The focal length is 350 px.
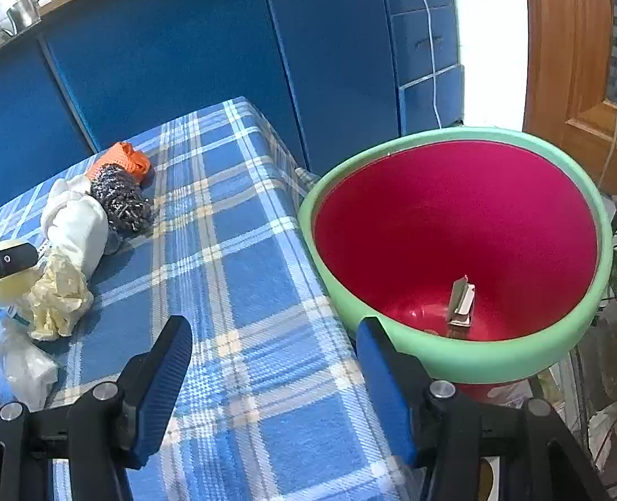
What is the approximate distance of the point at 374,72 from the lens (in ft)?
2.921

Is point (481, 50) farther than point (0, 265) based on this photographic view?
Yes

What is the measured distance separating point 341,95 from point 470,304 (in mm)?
716

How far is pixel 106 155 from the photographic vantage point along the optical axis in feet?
0.909

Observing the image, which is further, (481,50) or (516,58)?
(481,50)

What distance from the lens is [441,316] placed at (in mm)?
417

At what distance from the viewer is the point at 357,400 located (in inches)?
5.23

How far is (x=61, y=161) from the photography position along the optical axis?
53.6 cm

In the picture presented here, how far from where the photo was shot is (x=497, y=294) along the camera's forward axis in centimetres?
35.8

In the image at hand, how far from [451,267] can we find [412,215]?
8.7 cm

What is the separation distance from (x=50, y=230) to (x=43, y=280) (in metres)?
0.045

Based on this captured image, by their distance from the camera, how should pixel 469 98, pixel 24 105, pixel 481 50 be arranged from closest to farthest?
pixel 24 105, pixel 481 50, pixel 469 98

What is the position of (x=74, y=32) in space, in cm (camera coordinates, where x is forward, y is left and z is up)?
(41.7, 41.0, 39.0)

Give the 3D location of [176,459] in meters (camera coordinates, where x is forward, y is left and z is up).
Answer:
(0.124, 0.056, -0.094)

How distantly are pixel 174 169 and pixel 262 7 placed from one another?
1.781 ft

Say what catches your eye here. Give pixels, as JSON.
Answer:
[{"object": "wood door", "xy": [579, 49]}]

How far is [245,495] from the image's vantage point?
0.111m

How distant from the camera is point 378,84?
925 millimetres
